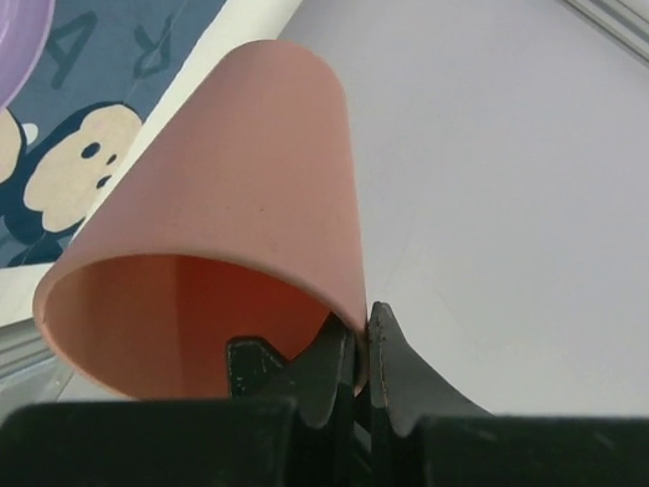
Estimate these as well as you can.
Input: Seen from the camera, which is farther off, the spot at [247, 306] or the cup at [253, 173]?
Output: The spot at [247, 306]
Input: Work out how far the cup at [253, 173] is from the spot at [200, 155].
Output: 1.5 cm
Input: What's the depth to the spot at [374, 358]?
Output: 9.7 cm
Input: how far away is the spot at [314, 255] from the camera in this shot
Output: 11.7 cm
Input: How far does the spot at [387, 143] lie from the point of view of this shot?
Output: 65.4 cm
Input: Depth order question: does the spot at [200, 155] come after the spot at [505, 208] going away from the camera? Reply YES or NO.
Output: NO
